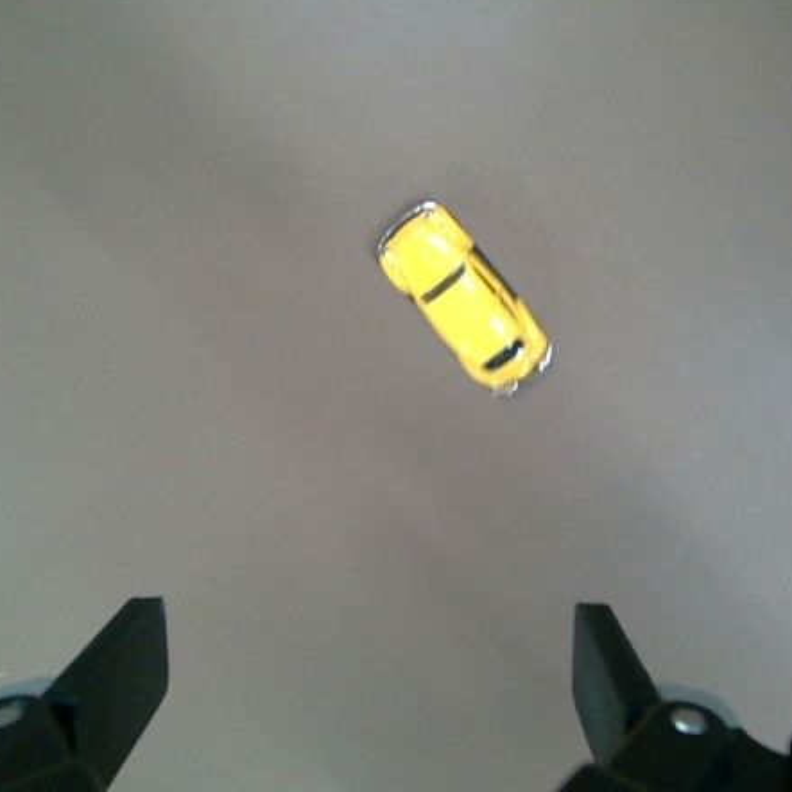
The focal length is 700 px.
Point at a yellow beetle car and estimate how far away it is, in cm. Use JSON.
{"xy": [427, 255], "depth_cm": 35.8}
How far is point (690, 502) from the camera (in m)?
0.405
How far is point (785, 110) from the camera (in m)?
0.351
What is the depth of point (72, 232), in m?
0.405
